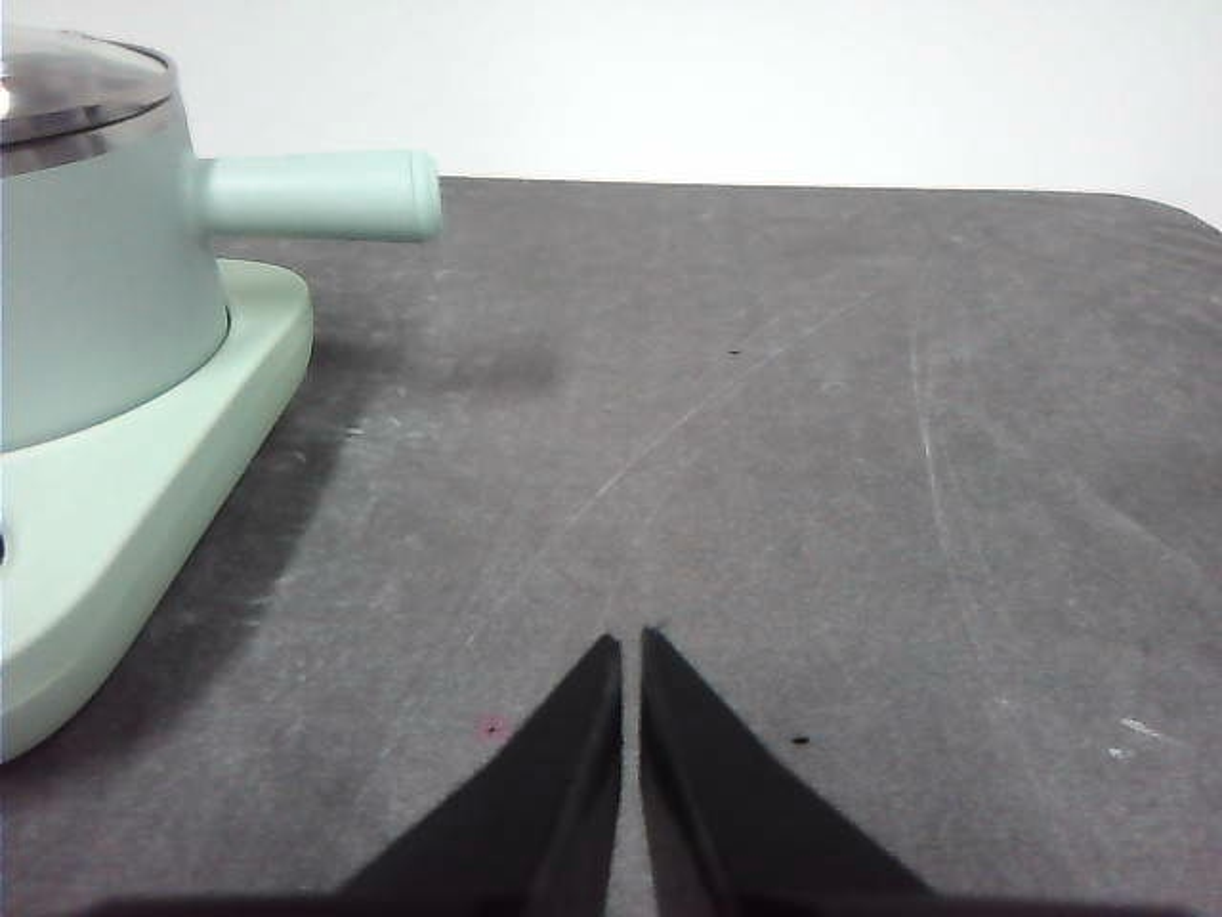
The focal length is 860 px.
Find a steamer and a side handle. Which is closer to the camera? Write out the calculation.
Steamer: pixel (86, 287), depth ≈ 25.8 cm
Side handle: pixel (316, 193), depth ≈ 29.7 cm
Comparison: 25.8 < 29.7
Closer to the camera: steamer
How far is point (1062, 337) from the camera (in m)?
0.487
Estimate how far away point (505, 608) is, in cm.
29.2
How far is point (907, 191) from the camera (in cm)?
70.5
